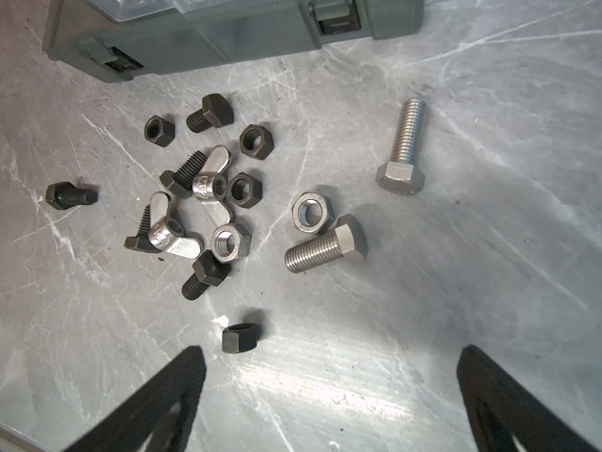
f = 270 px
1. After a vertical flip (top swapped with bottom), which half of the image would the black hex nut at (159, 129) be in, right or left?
Left.
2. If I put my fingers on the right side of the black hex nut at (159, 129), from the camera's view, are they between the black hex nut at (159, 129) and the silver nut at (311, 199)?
Yes.
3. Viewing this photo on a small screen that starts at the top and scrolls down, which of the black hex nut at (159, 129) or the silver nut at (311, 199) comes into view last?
The silver nut.
